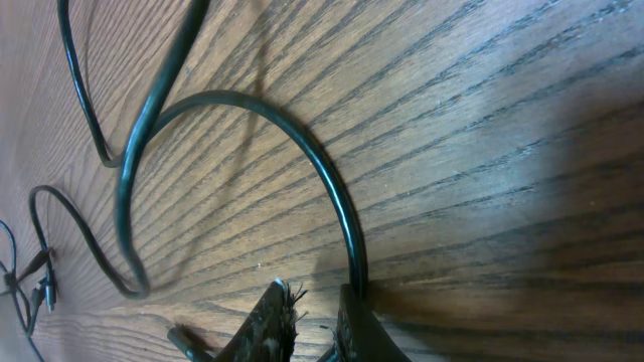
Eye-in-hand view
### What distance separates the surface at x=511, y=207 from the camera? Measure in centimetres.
7.2 cm

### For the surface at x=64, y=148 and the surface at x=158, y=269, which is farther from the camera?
the surface at x=64, y=148

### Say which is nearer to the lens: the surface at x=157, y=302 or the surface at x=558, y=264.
the surface at x=558, y=264

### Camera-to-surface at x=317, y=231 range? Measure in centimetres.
10.8 cm

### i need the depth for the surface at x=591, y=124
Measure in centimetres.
6.1 cm

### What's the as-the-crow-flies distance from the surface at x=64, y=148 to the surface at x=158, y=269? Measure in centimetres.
16.2 cm

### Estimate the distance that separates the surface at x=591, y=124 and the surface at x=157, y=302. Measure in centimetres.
21.8 cm

